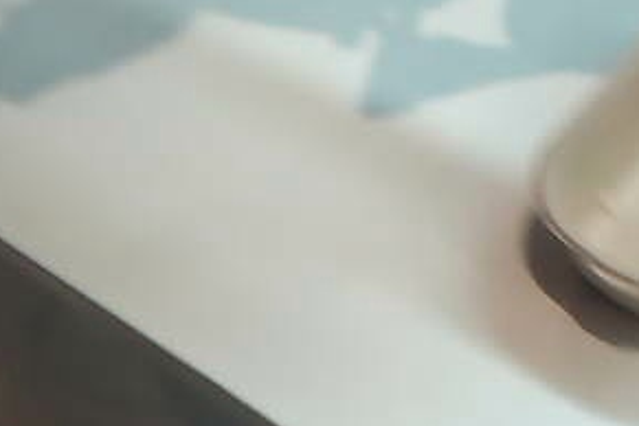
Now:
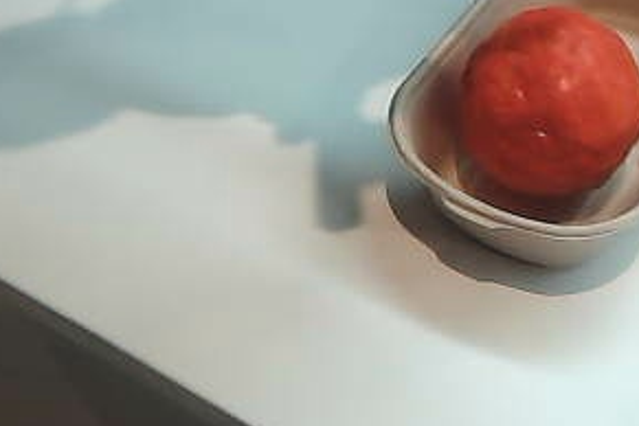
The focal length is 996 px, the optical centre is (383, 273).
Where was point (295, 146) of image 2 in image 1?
[427, 194]
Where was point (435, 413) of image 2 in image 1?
out of view
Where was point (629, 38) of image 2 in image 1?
out of view
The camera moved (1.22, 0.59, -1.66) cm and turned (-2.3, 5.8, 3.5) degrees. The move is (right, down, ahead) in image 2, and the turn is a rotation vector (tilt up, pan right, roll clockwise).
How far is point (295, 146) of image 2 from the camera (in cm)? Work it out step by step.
In image 1: (427, 194)
Lens distortion: small
With the camera's turn undone = (427, 194) rotated by (2.3, -5.8, -3.5) degrees = (320, 154)
Disparity in x = 320 - 295 = 25 px
Pixels from centre = 320 - 383 = -63 px
Depth = (focal length · move right - pixels from centre · move ahead) / disparity = (996 · 1.22 - (-63) · (-1.66)) / 25 = (1215.12 - 104.58) / 25 = 1110.54 / 25 = 44.4 cm
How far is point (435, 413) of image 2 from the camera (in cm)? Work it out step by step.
In image 1: out of view, so can't triangulate
Depth by eye ≈ 37.3 cm
